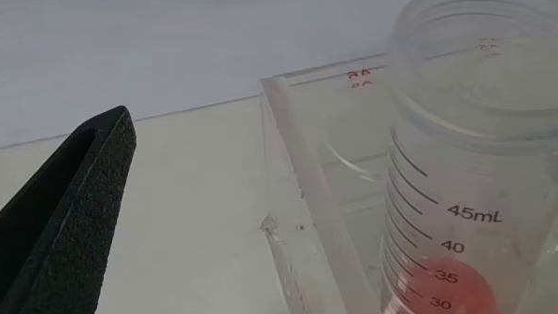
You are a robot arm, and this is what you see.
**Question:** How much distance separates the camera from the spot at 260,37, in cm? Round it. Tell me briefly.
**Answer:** From where the picture was taken, the spot at 260,37 is about 26 cm away.

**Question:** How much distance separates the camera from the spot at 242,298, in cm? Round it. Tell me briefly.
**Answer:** From where the picture was taken, the spot at 242,298 is about 19 cm away.

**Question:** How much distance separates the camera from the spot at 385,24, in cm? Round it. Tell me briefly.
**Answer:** From where the picture was taken, the spot at 385,24 is about 27 cm away.

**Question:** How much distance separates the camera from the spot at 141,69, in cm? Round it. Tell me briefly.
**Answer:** From where the picture was taken, the spot at 141,69 is about 25 cm away.

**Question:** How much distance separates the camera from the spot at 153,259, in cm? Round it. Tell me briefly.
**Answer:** From where the picture was taken, the spot at 153,259 is about 20 cm away.

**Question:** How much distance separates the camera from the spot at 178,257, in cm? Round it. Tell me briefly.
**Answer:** From where the picture was taken, the spot at 178,257 is about 20 cm away.

